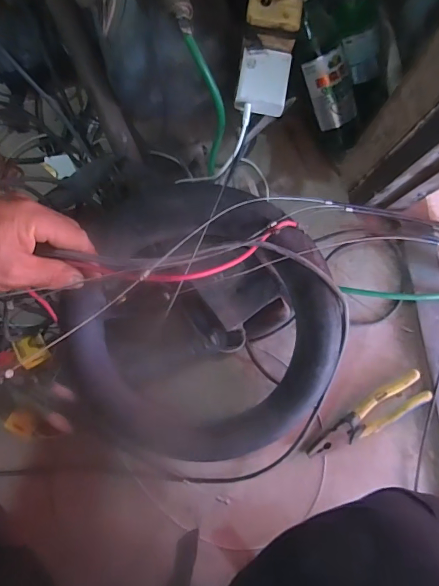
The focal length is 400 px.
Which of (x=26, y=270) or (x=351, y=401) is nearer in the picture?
(x=26, y=270)

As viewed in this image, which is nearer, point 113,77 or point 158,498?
point 113,77

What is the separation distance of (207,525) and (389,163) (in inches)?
21.19

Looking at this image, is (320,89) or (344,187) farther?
(344,187)

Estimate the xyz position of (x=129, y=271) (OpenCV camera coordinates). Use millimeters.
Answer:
(-78, -19, 347)

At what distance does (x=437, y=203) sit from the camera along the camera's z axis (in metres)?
0.652

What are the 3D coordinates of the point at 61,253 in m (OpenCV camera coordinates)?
(-0.132, -0.033, 0.335)

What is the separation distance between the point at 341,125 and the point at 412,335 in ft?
1.073

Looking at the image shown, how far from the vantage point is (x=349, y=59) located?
0.533 meters

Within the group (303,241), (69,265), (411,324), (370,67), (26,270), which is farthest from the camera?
(411,324)

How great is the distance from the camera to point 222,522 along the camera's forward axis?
57.0 centimetres

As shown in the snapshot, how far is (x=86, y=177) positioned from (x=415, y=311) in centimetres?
51.4

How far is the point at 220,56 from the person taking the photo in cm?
54.1

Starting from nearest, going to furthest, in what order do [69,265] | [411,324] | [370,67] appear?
[69,265], [370,67], [411,324]

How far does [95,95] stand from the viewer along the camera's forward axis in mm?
568

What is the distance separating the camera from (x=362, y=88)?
55.8 centimetres

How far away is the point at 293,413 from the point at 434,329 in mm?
255

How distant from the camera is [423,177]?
462 millimetres

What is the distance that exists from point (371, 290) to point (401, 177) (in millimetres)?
188

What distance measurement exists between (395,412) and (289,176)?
1.273 feet

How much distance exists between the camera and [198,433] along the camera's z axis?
55.6 cm

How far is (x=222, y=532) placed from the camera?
0.568 metres

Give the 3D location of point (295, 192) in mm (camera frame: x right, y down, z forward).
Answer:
(120, -158, 632)
